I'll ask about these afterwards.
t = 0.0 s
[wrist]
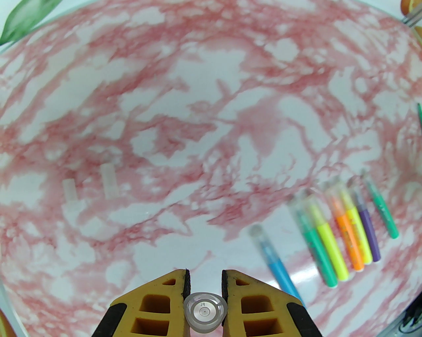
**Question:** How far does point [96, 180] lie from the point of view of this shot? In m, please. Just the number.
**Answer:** 0.218

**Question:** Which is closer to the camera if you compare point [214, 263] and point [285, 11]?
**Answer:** point [214, 263]

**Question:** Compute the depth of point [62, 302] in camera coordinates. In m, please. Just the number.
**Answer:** 0.199

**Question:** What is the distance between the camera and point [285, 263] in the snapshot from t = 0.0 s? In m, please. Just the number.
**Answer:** 0.223

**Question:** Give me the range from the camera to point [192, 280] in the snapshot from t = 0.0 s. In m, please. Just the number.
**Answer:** 0.216

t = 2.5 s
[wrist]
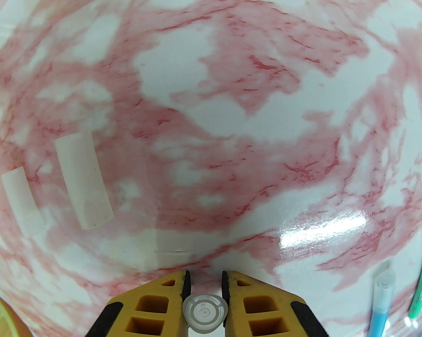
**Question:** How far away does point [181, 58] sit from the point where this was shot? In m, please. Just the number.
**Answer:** 0.068

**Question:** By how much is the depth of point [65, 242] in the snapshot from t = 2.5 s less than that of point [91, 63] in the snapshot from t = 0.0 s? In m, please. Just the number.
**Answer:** 0.134

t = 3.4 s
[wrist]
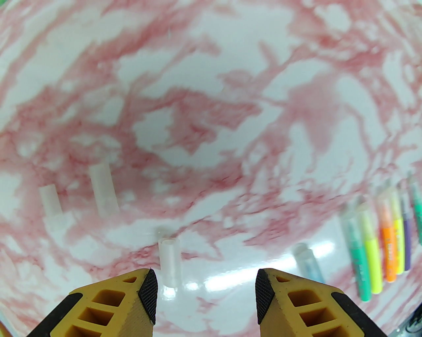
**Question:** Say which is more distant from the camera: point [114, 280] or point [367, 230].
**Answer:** point [367, 230]

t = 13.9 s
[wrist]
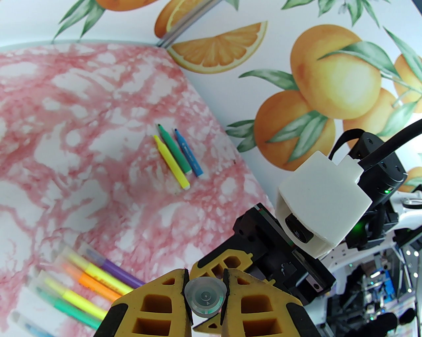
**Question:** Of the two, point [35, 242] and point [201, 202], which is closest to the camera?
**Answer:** point [35, 242]

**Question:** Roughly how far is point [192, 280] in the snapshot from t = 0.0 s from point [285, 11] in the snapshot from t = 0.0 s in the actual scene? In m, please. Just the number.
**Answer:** 0.391

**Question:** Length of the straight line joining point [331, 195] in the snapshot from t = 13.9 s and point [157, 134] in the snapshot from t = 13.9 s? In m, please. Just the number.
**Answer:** 0.399

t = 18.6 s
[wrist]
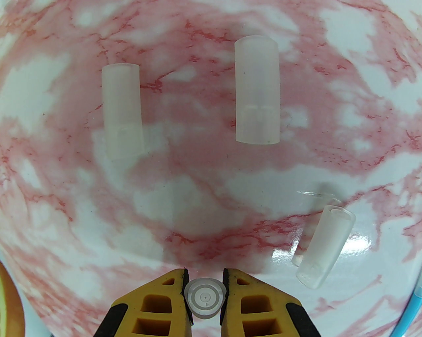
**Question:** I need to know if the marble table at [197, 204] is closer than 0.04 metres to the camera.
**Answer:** no

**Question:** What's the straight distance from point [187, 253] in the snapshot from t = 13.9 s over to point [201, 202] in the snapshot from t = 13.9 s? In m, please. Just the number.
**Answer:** 0.122

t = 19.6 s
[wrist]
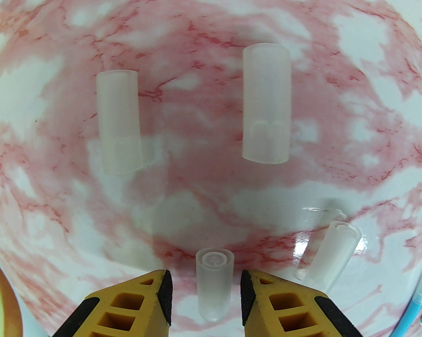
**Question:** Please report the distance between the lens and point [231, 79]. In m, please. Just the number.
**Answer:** 0.071

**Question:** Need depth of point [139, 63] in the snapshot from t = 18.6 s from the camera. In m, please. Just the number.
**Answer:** 0.080

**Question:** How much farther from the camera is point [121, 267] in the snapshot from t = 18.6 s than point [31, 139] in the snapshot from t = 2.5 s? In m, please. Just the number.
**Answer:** 0.028

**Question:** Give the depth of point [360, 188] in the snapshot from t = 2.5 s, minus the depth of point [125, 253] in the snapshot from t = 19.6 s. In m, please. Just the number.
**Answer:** -0.023

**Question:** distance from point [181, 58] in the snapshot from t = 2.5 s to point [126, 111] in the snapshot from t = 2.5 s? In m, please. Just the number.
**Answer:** 0.027

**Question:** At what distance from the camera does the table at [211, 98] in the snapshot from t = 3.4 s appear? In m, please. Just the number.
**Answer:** 0.150

